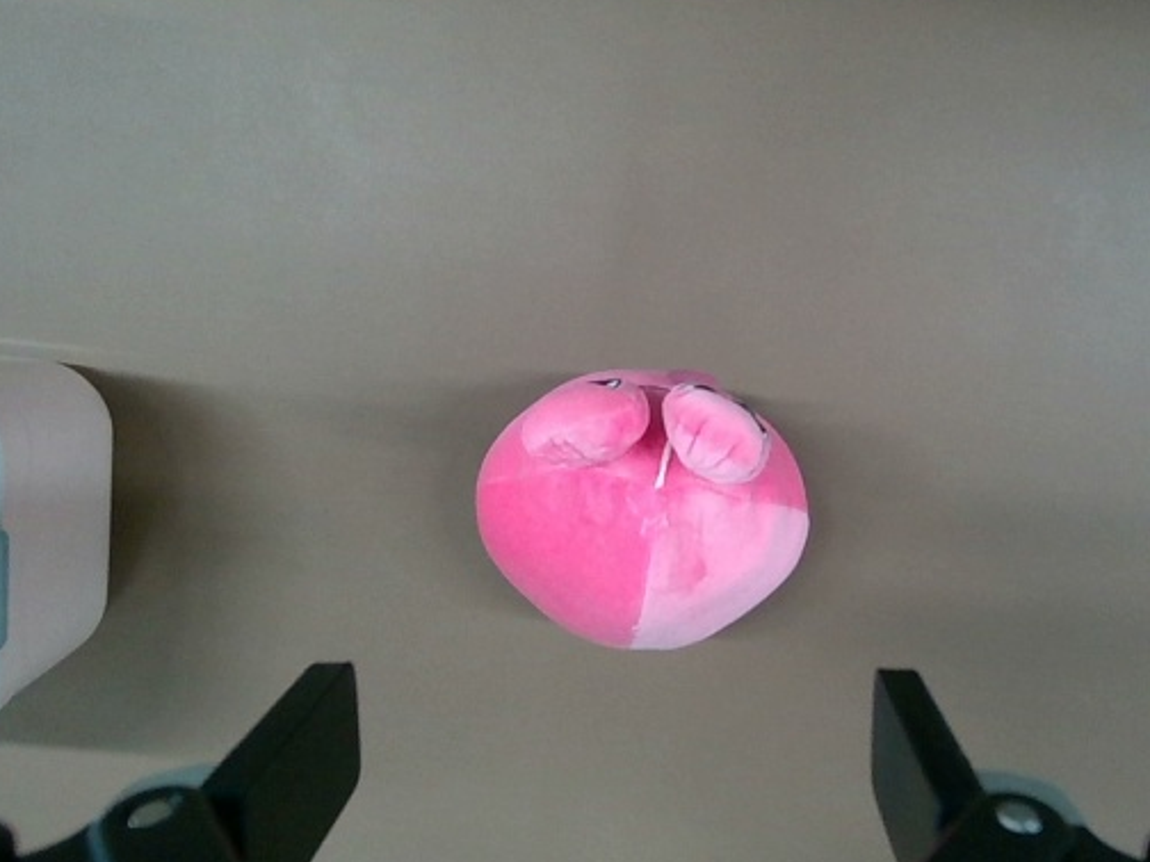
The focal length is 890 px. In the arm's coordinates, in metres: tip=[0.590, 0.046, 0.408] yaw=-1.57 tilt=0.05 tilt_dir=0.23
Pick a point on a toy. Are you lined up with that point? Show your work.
Toy: pixel (640, 502)
Going straight down, the gripper lands at: (662, 453)
Offset right in the image ≈ -0.011 m
Offset up in the image ≈ -0.023 m
Image right, in the arm's axes = (cos(yaw), sin(yaw)) = (cos(-1.57), sin(-1.57)) = (0.001, -1.000)
Image up, in the arm's axes = (-sin(yaw), cos(yaw)) = (1.000, 0.001)
Move = offset right × image right + offset up × image up = -0.011 × (0.001, -1.000) + (-0.023) × (1.000, 0.001) = (-0.023, 0.011) m
New position = tip + move = (0.590, 0.046) + (-0.023, 0.011) = (0.567, 0.057) m
Distance to move = √((-0.023)² + 0.011²) = 0.025 m
Lined up (within 0.02 m)? 0.025 ≥ 0.02, so no
